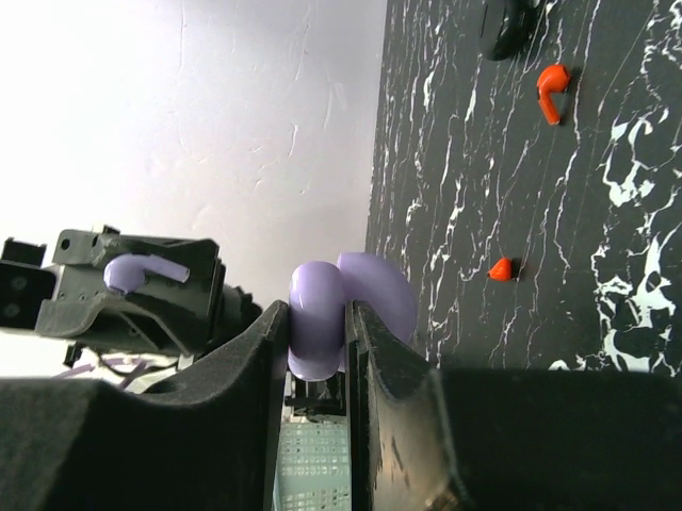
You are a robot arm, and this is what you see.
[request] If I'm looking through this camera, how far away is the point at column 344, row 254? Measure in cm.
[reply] It's roughly 16.5 centimetres from the lens.
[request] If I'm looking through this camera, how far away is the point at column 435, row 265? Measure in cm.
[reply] It's roughly 44.2 centimetres from the lens.
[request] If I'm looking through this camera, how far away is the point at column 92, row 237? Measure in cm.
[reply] It's roughly 25.0 centimetres from the lens.
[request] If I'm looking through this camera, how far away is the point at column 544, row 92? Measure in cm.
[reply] It's roughly 23.8 centimetres from the lens.
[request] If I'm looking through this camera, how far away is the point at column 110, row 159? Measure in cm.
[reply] It's roughly 72.7 centimetres from the lens.
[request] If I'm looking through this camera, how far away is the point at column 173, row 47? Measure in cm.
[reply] It's roughly 66.8 centimetres from the lens.
